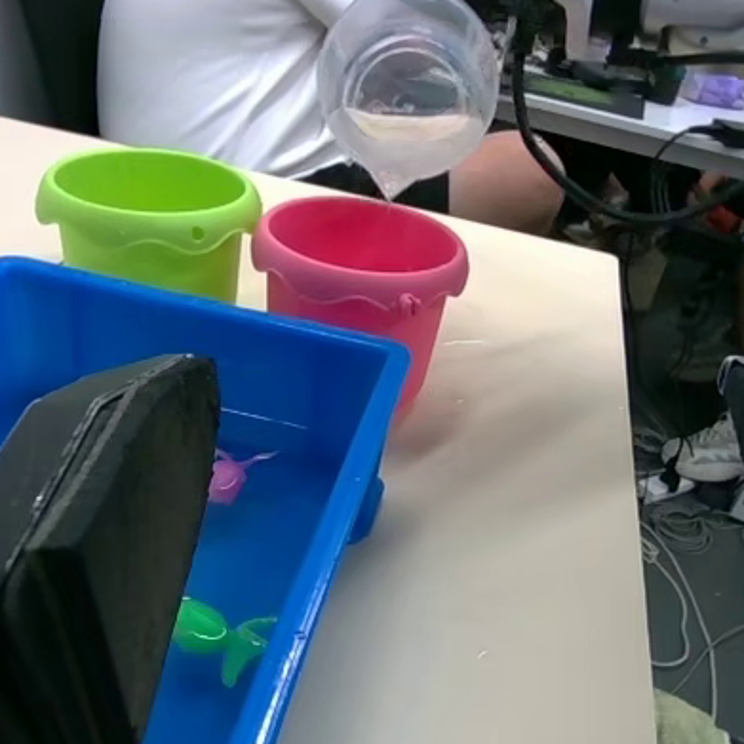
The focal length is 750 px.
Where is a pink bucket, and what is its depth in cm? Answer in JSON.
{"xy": [330, 248], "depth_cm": 43.2}
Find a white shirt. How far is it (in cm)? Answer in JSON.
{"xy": [212, 42], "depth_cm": 90.6}
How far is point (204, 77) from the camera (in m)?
0.919
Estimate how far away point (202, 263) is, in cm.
38.7
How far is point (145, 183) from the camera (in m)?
0.440
